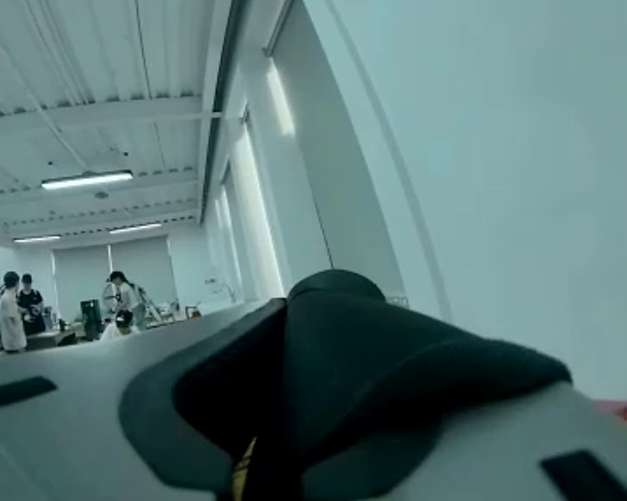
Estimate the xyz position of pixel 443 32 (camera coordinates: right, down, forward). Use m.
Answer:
(0.272, -0.402, 0.371)

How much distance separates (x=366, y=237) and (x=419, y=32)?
0.821 meters

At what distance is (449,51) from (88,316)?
7019 millimetres

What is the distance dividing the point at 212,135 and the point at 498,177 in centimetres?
331.1

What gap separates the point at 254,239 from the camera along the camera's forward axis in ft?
7.730

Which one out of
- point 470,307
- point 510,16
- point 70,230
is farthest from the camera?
point 70,230

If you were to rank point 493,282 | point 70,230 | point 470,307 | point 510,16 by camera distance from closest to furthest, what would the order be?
point 510,16 < point 493,282 < point 470,307 < point 70,230

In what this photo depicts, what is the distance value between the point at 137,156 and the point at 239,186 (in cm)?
207.9

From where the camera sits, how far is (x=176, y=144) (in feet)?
10.220

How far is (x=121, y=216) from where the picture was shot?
404.6cm

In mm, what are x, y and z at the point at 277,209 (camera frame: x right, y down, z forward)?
(-193, -218, 1404)

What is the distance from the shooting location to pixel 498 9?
269 millimetres

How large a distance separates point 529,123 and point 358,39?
19.83 inches

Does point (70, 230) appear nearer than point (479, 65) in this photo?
No

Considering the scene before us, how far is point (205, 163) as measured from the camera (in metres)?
3.552

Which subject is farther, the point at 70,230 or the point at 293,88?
the point at 70,230

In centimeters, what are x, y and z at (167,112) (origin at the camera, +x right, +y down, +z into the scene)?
(-146.3, -129.6, 211.0)

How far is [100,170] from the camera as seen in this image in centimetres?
286.2

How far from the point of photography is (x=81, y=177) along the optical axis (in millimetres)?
2555

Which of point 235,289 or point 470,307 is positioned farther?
point 235,289

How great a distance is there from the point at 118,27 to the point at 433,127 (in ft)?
7.063

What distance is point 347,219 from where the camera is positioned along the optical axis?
1.235 meters

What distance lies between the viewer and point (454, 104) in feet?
1.395
